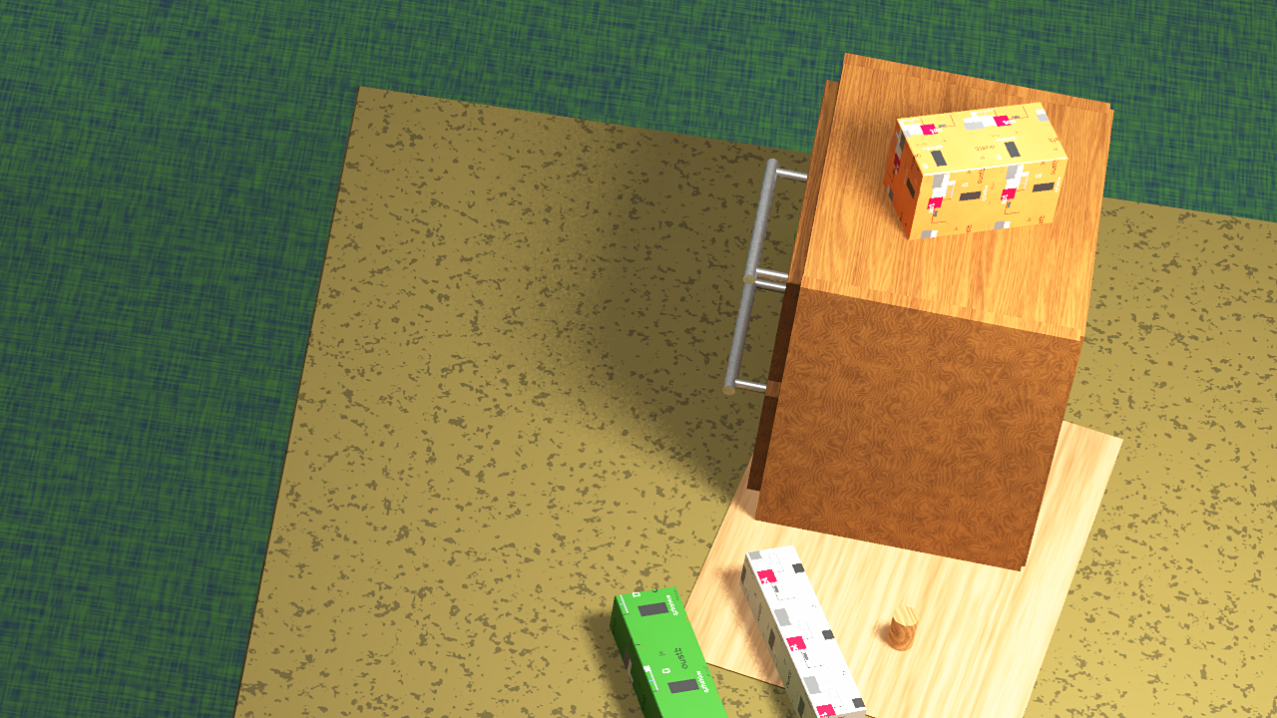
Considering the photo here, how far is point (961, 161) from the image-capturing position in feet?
12.806

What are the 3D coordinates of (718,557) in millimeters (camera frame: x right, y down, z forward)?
(66, 164, 4047)

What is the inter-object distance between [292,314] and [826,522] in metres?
1.337

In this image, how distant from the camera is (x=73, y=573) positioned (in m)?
4.990

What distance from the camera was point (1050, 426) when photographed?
3.952 meters

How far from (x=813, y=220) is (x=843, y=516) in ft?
0.860

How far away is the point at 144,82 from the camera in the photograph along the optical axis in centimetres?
551.2

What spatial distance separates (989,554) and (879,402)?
0.191 m

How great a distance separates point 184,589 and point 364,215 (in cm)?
82.6

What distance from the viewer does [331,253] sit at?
4.246m

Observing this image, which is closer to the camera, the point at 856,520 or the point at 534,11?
the point at 856,520

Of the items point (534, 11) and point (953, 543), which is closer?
point (953, 543)

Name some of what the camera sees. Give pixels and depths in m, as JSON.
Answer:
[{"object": "box", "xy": [975, 171], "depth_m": 3.901}]

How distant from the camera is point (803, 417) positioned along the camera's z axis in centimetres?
398.8

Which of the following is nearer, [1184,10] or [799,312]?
[799,312]

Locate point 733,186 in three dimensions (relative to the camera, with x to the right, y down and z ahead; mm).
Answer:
(85, -153, 4363)

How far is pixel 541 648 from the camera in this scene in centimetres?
395.8

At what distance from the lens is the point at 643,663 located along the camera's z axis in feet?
12.820
